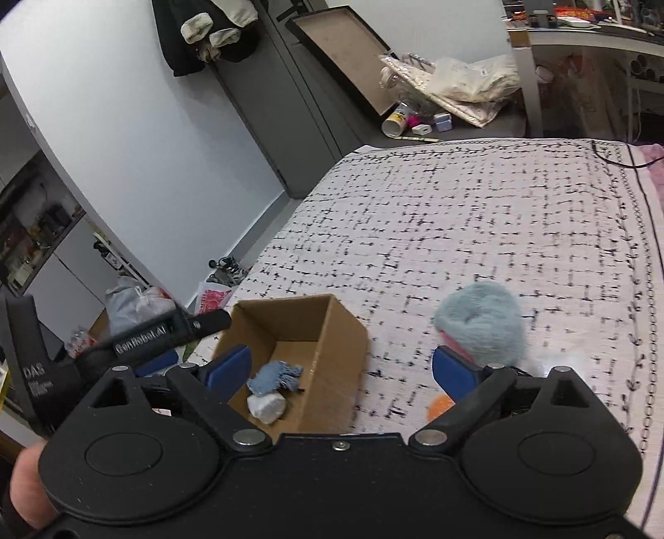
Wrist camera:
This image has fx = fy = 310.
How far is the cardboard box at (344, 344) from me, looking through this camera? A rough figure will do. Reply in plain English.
312 mm.
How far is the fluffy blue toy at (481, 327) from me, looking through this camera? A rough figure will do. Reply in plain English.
247 mm.
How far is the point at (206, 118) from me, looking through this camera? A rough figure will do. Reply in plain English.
1354 mm.
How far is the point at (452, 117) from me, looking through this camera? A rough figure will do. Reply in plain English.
722 mm.
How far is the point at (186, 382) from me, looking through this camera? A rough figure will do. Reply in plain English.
77 mm.
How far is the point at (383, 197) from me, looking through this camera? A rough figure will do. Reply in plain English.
574 mm.
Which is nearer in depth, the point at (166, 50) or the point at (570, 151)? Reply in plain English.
Going with the point at (570, 151).
